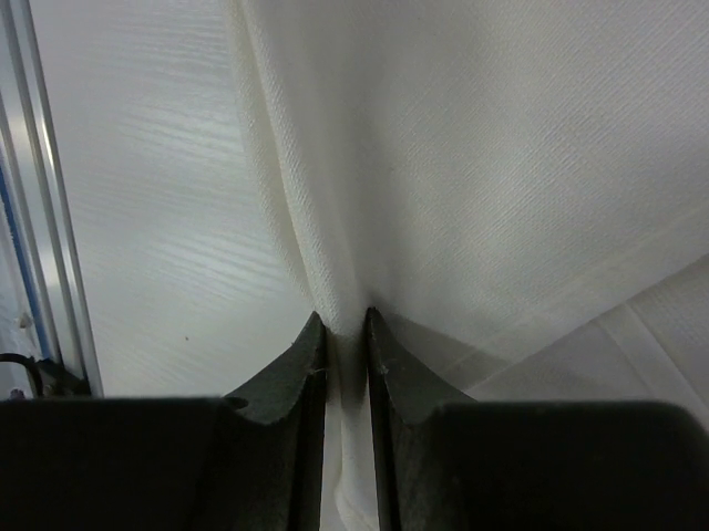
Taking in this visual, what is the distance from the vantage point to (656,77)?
0.293ft

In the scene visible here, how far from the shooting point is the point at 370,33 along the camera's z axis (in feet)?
0.383

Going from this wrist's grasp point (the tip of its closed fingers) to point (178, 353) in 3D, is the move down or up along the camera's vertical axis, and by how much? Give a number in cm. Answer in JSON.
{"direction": "down", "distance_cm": 2.5}

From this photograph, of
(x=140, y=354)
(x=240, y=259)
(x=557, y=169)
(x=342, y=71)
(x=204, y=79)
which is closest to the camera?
(x=557, y=169)

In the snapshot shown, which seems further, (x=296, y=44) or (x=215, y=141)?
(x=215, y=141)

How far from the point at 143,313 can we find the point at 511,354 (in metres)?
0.193

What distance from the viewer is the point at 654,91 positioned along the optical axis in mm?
90

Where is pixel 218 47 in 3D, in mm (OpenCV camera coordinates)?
(-46, -77, 150)

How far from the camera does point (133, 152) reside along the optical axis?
0.193 metres

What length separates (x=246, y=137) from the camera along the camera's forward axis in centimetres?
14.8

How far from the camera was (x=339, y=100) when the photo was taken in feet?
0.409

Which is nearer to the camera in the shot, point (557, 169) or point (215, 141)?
point (557, 169)

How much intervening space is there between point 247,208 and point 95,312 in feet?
0.521

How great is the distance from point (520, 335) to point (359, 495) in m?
0.103

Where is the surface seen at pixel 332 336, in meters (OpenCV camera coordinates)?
(-0.006, 0.022, 0.133)

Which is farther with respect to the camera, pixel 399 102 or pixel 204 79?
pixel 204 79

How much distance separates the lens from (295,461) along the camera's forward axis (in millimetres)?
61

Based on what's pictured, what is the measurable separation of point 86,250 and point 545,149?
0.797ft

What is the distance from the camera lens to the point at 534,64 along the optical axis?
3.91 inches

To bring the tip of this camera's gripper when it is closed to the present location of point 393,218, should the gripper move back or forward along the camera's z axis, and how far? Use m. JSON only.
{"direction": "back", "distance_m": 0.021}

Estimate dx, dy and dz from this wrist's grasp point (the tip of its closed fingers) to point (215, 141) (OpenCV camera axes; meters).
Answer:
(-0.050, -0.069, 0.016)

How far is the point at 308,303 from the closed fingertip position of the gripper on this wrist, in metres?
0.022

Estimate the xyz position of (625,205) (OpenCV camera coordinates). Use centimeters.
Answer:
(6.2, -1.4, 9.8)

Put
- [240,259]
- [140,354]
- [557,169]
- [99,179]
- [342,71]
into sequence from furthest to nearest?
1. [140,354]
2. [99,179]
3. [240,259]
4. [342,71]
5. [557,169]

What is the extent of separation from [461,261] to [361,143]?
45 millimetres

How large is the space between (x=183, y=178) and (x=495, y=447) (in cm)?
17.7

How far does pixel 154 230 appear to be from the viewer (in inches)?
8.02
